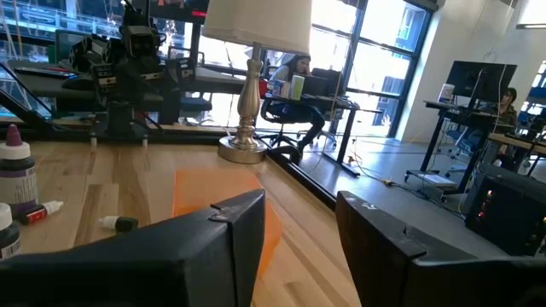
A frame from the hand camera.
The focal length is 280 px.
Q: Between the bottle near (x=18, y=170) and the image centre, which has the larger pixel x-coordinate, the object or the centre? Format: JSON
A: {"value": "the centre"}
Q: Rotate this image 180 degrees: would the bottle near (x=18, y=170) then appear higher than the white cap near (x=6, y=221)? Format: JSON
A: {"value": "no"}
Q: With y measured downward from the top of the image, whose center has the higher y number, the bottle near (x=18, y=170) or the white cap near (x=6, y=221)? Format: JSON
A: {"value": "the white cap"}
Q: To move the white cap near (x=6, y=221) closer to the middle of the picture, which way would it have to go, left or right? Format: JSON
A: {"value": "right"}
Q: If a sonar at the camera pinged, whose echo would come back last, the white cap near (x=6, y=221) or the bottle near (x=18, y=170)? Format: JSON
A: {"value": "the bottle"}
